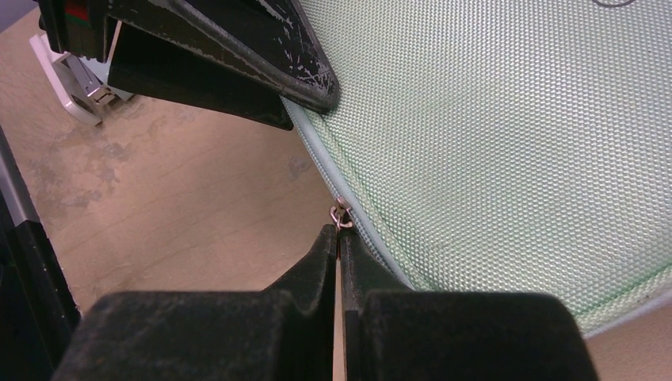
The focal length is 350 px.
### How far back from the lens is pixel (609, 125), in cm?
approximately 11.4 centimetres

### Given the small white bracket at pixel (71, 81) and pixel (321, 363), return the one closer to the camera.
pixel (321, 363)

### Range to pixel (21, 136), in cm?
approximately 29.7 centimetres

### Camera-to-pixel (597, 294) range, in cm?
approximately 10.6 centimetres

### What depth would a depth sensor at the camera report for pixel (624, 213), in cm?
approximately 10.8 centimetres

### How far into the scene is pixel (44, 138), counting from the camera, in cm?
approximately 29.1 centimetres

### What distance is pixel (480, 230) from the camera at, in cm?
approximately 11.5 centimetres

